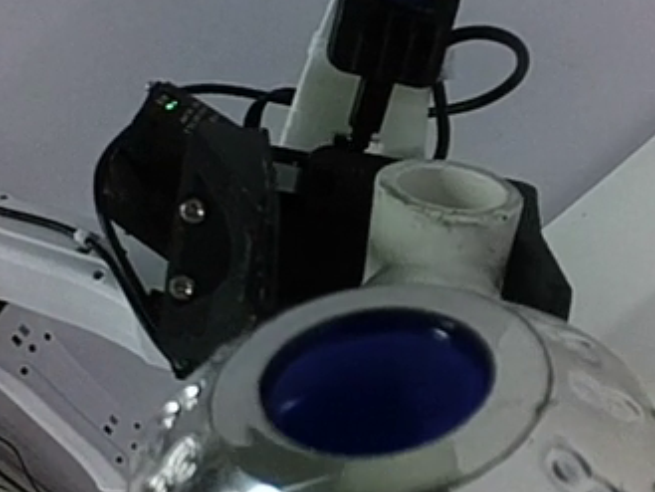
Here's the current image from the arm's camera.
**Question:** i need the depth for point (385,60)
**Answer:** That's 21.2 centimeters.

**Question:** How far does the camera sit from point (389,36)?
**Answer:** Looks like 20.9 centimeters.

**Question:** Depth reading at point (8,232)?
**Answer:** About 37.9 centimeters from the camera.

**Question:** Seen from the camera, which is farther off, point (12,421) or point (24,289)?
**Answer:** Point (12,421) is deeper.

**Question:** i need the depth for point (124,34)
**Answer:** 61.0 centimeters, roughly.

